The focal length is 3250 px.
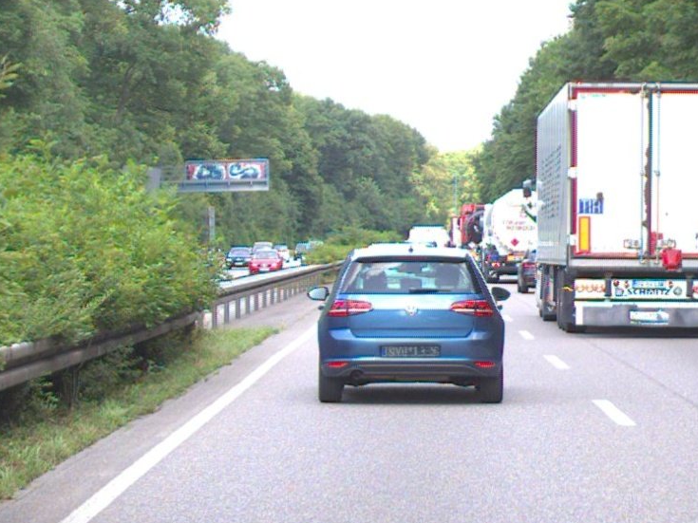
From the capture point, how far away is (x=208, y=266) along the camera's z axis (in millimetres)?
34125

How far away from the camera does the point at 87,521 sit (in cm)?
1732

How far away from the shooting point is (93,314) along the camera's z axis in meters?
25.4

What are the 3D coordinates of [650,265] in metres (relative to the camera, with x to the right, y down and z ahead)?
(4.69, 0.06, 50.52)

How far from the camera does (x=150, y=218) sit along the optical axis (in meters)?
33.2

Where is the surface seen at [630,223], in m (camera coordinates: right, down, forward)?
(4.33, -0.58, 50.08)

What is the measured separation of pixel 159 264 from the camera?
3084 cm

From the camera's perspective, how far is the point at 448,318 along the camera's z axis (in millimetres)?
28813

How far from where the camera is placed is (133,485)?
64.4ft

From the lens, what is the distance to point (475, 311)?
28.8 m

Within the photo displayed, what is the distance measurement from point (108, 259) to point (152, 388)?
2891mm

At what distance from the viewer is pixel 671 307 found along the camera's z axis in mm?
50057

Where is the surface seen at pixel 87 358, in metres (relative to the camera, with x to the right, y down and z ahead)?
(-2.10, 0.77, 26.23)

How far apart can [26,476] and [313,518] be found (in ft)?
8.79
